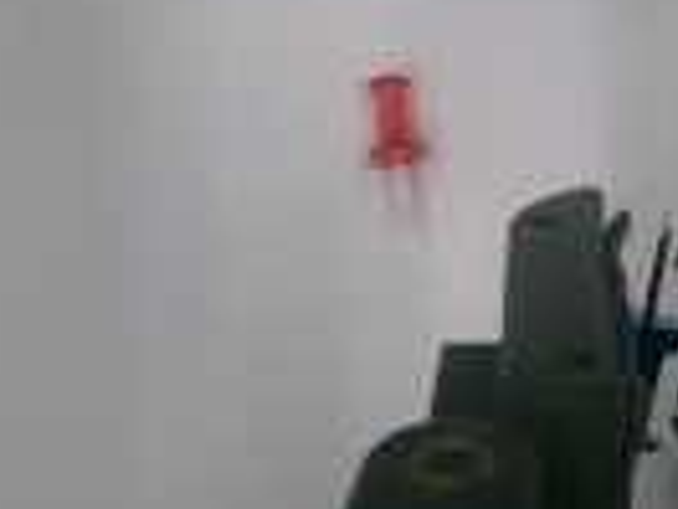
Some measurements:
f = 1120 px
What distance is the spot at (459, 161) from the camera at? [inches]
Looks like 6.9 inches.

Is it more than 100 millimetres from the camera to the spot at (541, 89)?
Yep

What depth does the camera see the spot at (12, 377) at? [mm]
That's 183 millimetres.

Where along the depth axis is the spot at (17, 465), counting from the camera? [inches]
The camera is 7.2 inches from the spot at (17, 465).

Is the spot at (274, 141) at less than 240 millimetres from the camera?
Yep

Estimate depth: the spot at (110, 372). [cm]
Looks like 18.1 centimetres.

